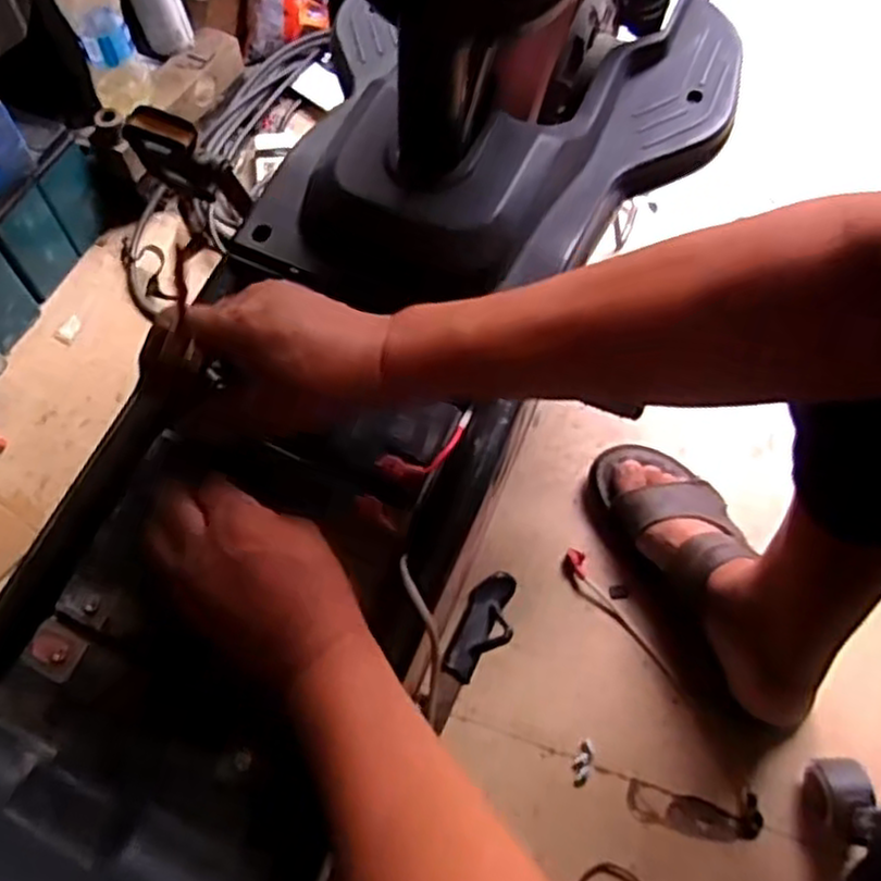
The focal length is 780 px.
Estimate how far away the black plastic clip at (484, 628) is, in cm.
62.4
